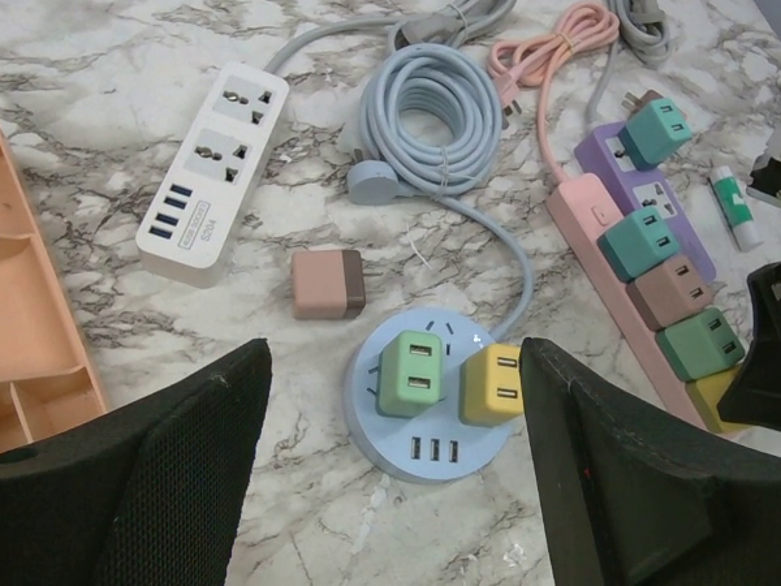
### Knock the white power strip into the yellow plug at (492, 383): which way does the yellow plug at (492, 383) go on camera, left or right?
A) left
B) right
B)

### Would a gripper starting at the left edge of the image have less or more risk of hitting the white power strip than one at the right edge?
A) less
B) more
B)

